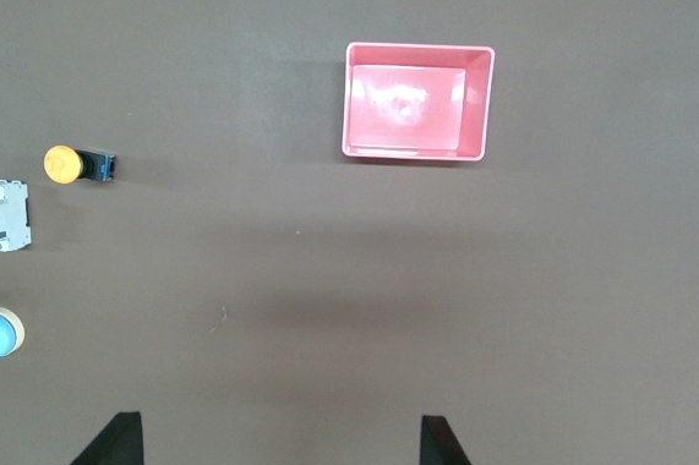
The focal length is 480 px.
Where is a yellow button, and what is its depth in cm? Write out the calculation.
Location: (63, 164)
Endpoints: (44, 164), (82, 164)
Apparent size = 82 − 44 = 38 px
Physical size ≈ 4.0 cm
Depth = focal length × physical size ÷ apparent size = 480 × 4.0 ÷ 38 = 50.5 cm
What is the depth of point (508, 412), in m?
0.620
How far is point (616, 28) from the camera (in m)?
0.514
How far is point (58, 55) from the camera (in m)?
0.535
